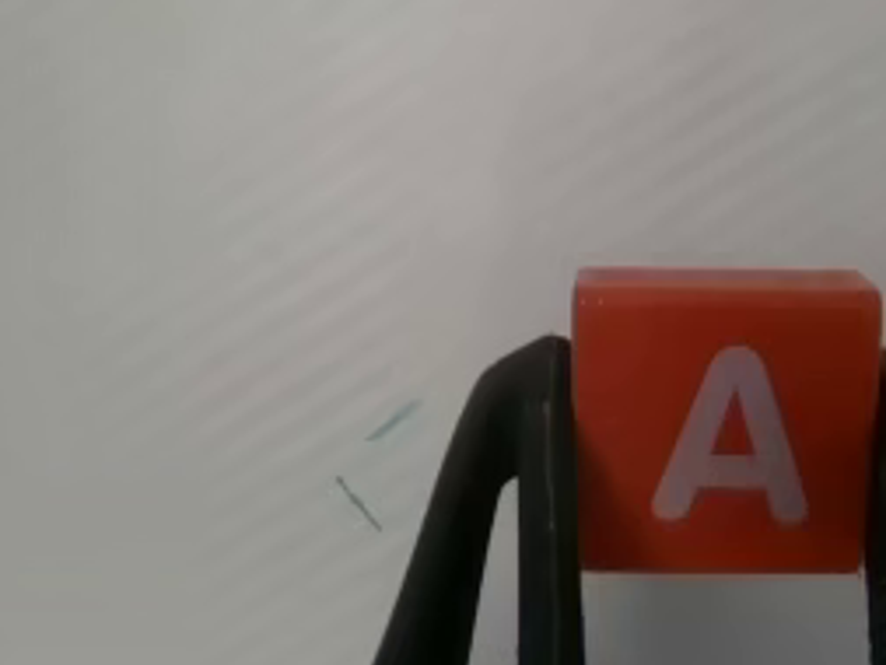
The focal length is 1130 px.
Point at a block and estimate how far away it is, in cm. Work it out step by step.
Location: (723, 358)
Edge pixels: (726, 271), (726, 572)
Size in pixels = 572 - 271 = 301 px
Real size ≈ 3.1 cm
Distance = focal length · real size / size in pixels = 1130 · 3.1 / 301 = 11.6 cm
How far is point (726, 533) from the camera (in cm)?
11.5
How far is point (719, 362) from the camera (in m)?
0.11
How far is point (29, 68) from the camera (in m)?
0.16
